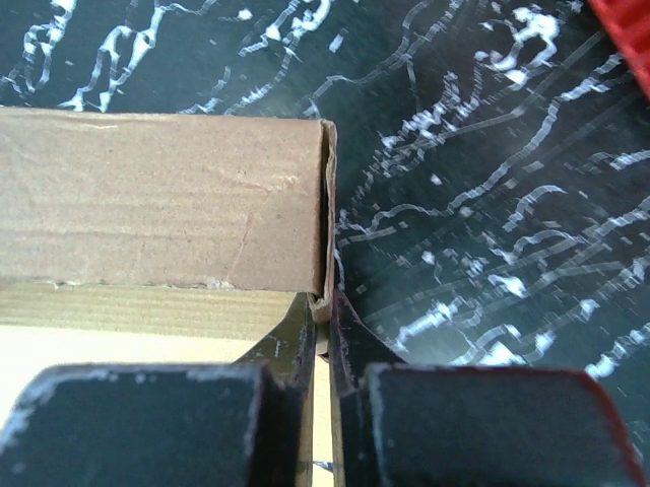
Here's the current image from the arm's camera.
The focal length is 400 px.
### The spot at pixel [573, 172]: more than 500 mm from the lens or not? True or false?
false

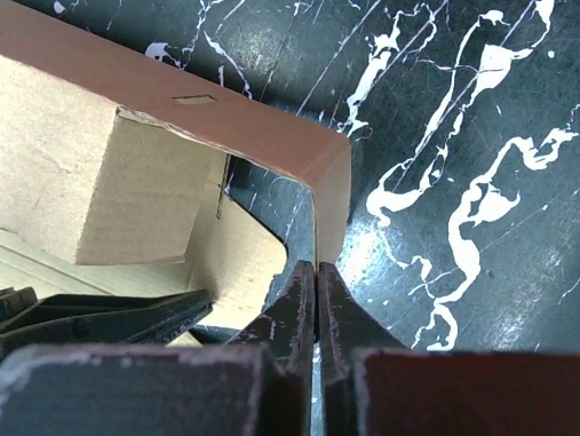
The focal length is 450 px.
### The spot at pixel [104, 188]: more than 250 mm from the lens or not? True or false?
false

